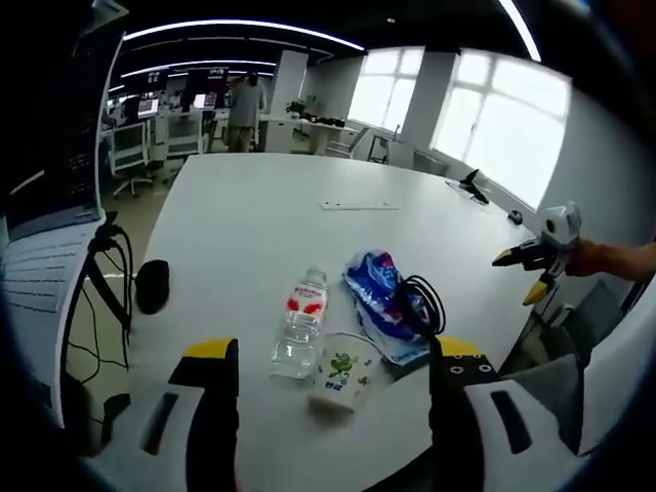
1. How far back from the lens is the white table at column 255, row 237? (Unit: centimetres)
43.1 cm.
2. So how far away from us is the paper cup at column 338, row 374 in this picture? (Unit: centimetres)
19.2 cm.
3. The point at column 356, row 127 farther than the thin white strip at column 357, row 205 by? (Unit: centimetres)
330.3 cm.
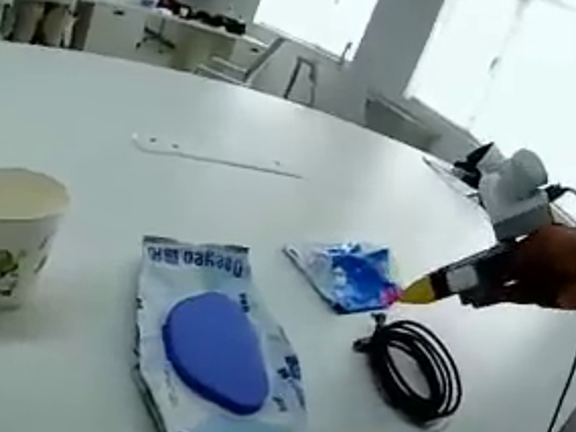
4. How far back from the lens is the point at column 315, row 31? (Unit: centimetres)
388.0 cm.
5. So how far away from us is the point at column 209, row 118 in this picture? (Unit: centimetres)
81.2 cm.
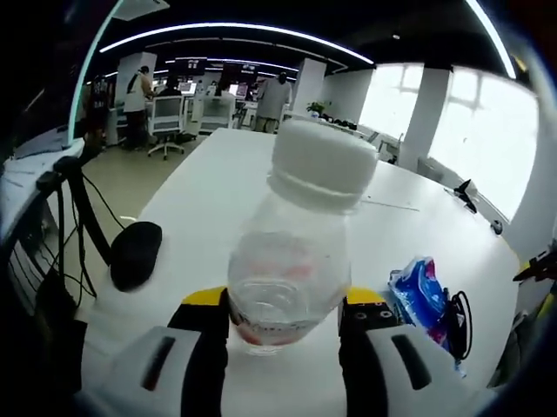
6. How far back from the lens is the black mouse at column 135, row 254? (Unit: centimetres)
15.1 cm.
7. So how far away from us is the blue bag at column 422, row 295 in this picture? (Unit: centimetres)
17.3 cm.
